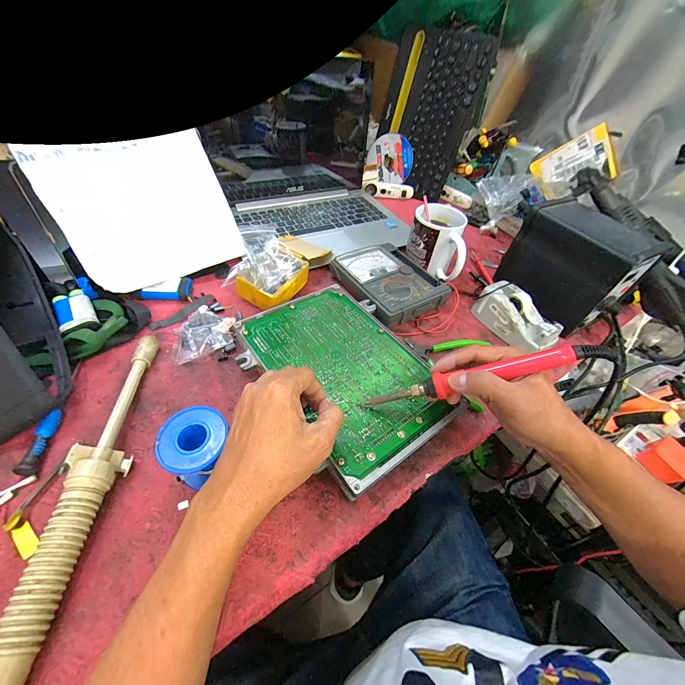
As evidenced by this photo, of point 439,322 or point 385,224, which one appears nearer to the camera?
point 439,322

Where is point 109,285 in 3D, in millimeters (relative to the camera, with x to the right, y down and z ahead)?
(-289, -71, 383)

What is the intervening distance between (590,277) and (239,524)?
1.651ft

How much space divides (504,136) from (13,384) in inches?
34.69

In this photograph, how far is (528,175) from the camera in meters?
0.675

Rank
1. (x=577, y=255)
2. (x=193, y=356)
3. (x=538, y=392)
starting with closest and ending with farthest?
(x=538, y=392) → (x=193, y=356) → (x=577, y=255)

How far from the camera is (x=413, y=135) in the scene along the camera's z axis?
0.694 meters

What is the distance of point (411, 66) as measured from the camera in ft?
2.130

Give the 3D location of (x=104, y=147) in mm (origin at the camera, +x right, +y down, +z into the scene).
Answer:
(-305, -250, 398)

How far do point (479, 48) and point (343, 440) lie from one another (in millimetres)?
754

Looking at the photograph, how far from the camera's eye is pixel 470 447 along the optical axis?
0.339 meters

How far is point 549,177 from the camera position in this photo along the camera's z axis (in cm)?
66.6

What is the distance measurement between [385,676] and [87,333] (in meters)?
0.453

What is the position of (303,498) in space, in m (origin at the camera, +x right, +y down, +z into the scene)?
(-0.035, 0.141, 0.282)

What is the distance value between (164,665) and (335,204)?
0.684m

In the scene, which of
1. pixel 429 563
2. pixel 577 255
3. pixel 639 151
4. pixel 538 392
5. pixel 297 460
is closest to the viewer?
pixel 297 460

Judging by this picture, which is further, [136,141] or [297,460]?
[136,141]

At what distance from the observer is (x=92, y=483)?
24.8 centimetres

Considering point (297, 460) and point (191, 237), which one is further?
point (191, 237)

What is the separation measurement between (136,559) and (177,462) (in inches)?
3.36

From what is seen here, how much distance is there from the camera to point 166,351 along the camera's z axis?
366 millimetres

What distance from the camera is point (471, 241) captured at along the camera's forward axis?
2.075 feet

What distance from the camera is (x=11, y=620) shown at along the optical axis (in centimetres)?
18.9
